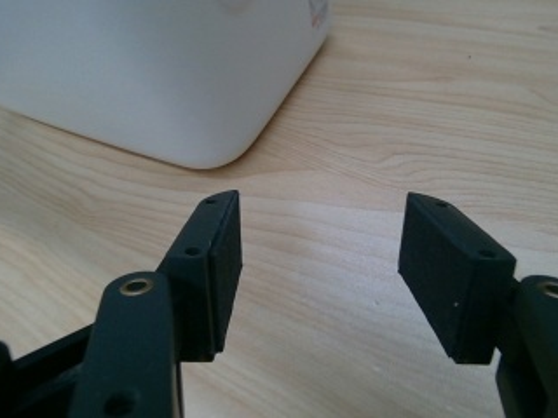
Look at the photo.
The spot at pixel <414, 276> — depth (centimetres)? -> About 10.0 cm
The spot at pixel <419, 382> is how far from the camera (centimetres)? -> About 14.9 cm
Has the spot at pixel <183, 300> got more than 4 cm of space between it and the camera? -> Yes
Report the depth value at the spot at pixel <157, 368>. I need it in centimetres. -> About 5.3 cm
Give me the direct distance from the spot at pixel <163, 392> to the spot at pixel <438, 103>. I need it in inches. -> About 8.9 in
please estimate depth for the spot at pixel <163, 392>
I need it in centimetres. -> About 4.9 cm
